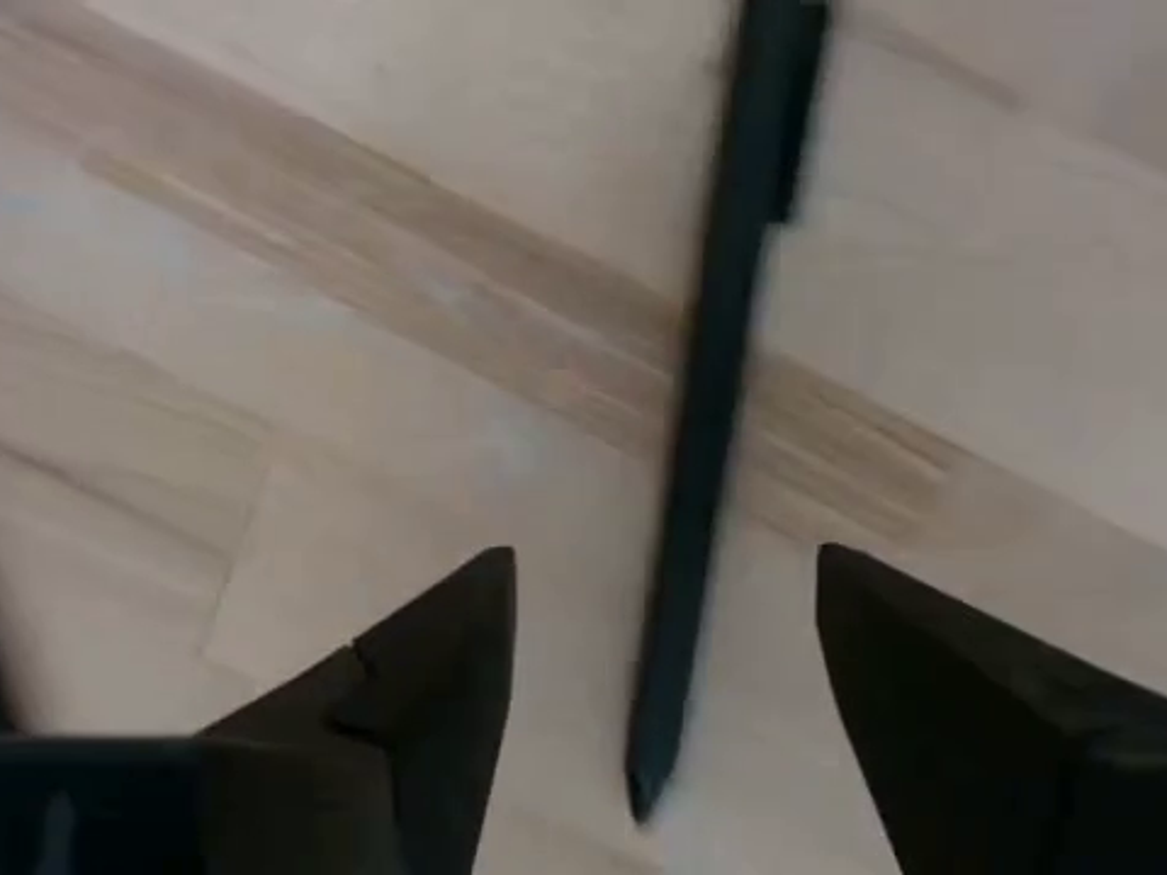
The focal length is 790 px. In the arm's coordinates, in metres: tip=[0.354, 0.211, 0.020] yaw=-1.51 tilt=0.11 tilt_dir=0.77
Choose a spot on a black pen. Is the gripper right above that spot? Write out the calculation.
Black pen: at (713, 392)
Spot straight below the gripper: (664, 539)
Error right in the picture ≈ 0.006 m
Error up in the picture ≈ 0.023 m
Picture right, in the arm's axes = (cos(yaw), sin(yaw)) = (cos(-1.51), sin(-1.51)) = (0.061, -0.998)
Picture up, in the arm's axes = (-sin(yaw), cos(yaw)) = (0.998, 0.061)
Move = error right * picture right + error up * picture up = 0.006 * (0.061, -0.998) + 0.023 * (0.998, 0.061) = (0.023, -0.005) m
Target = tip + move = (0.354, 0.211) + (0.023, -0.005) = (0.377, 0.206) m
Length of the move = sqrt(0.023^2 + (-0.005)^2) = 0.024 m
Lined up (within 0.02 m)? 0.024 >= 0.02, so no
